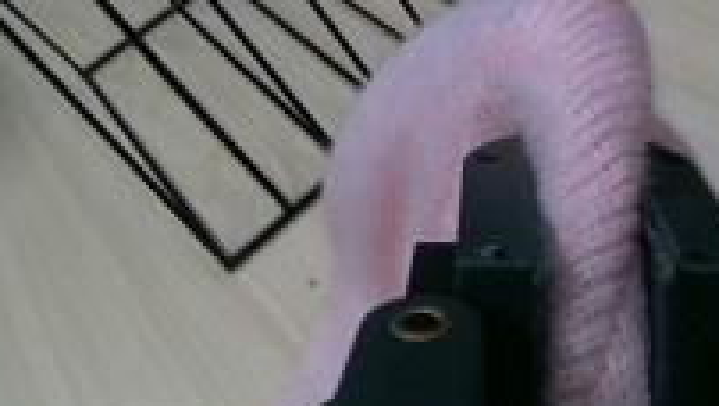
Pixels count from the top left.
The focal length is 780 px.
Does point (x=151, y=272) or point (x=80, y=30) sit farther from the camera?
point (x=80, y=30)
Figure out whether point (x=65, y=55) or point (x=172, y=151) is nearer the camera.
point (x=172, y=151)
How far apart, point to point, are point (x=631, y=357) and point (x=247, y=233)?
27.2 cm
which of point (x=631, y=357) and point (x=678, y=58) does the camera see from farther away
point (x=678, y=58)
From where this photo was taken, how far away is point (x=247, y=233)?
34.2 cm
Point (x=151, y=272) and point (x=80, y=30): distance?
20.8 cm
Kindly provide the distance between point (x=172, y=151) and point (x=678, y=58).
24.0 cm
